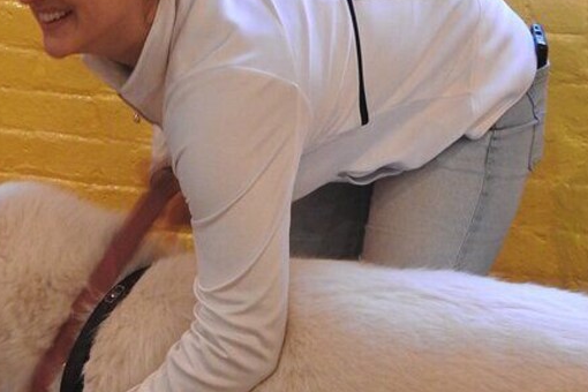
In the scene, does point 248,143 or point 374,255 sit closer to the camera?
point 248,143

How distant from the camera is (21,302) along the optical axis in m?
4.84

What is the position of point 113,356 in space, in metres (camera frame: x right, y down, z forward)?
(-0.33, 0.29, 4.60)

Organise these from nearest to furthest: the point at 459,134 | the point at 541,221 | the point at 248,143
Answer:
the point at 248,143 → the point at 459,134 → the point at 541,221

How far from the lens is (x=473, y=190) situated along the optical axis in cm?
489

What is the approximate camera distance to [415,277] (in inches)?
178

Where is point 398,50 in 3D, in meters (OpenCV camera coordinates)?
(0.19, -0.27, 4.62)

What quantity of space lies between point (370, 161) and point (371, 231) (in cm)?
32

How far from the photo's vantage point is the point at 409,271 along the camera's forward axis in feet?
15.0

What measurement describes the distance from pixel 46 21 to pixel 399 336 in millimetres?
798

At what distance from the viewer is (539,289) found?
14.8 feet

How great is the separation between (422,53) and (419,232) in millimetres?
365

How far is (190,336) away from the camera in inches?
166

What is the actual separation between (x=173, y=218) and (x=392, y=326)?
0.68 m

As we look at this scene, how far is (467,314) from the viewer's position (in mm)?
4315

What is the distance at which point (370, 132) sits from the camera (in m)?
4.68

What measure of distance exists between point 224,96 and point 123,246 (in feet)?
3.36

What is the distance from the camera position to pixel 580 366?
4.11 meters

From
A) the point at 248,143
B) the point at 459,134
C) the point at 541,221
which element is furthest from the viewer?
the point at 541,221

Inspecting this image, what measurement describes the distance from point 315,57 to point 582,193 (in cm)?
221

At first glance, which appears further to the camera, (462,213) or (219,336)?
(462,213)

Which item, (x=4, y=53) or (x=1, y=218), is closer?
(x=1, y=218)

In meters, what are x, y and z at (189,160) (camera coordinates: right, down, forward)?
(-0.16, -0.05, 3.94)
